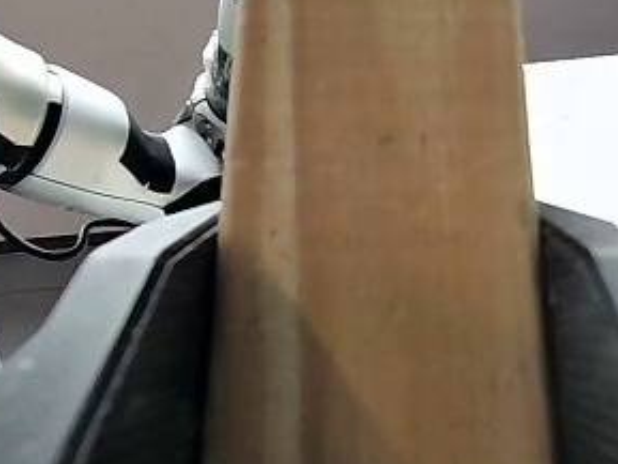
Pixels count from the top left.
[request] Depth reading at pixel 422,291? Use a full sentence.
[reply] Relative to the camera, pixel 422,291 sits at a depth of 7.9cm.
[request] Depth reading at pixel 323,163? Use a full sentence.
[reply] Relative to the camera, pixel 323,163 sits at a depth of 8.3cm.
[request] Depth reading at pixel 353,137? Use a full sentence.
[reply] Relative to the camera, pixel 353,137 sits at a depth of 8.3cm.
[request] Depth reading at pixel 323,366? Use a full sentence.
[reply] Relative to the camera, pixel 323,366 sits at a depth of 7.8cm.
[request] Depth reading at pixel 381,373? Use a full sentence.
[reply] Relative to the camera, pixel 381,373 sits at a depth of 7.7cm.
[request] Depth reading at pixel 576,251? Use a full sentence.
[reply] Relative to the camera, pixel 576,251 sits at a depth of 7.2cm.
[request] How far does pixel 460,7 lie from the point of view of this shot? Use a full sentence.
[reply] Pixel 460,7 sits 8.4cm from the camera.
